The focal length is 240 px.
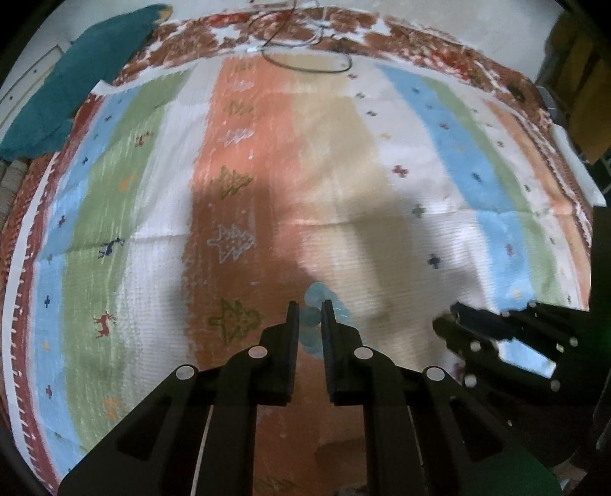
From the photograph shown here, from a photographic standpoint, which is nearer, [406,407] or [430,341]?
[406,407]

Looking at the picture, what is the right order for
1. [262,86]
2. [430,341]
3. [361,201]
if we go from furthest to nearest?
1. [262,86]
2. [361,201]
3. [430,341]

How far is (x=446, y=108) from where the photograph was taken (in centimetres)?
34.1

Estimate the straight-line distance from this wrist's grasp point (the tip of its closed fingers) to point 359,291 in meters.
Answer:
0.074

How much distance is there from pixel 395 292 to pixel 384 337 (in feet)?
0.135

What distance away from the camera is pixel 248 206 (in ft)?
0.691

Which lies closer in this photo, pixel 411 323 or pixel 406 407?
pixel 406 407

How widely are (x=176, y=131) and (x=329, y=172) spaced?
0.679ft

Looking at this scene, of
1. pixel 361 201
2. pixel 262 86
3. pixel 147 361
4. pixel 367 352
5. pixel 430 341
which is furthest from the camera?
pixel 262 86

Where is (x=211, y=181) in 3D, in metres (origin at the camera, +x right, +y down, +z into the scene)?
(-0.099, -0.072, 0.215)

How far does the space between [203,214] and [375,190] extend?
17.3 cm

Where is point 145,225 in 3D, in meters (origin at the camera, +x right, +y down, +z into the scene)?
(-0.161, -0.026, 0.188)

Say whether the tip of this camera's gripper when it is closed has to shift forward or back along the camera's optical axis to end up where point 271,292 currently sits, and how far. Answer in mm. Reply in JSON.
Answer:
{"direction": "forward", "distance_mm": 53}

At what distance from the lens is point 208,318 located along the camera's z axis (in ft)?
0.547

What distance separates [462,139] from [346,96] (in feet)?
0.684

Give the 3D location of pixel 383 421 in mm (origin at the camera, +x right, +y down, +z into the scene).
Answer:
(19, 44, 47)

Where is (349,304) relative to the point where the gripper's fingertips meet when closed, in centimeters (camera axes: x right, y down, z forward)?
(3.3, 0.8, 5.6)

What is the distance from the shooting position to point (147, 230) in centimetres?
18.7

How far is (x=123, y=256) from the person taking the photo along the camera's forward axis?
0.573ft

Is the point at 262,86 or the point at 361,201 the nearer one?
the point at 361,201

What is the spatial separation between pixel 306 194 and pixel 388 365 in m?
0.181

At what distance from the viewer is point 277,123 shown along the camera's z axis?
0.848 feet

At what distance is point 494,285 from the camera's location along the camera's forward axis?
0.204 m

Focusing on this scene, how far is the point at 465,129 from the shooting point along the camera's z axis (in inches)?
12.63

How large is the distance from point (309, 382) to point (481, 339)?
0.126m

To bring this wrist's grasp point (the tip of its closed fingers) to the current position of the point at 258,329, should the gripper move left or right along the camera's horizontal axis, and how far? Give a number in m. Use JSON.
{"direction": "left", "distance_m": 0.039}

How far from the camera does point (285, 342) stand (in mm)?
87
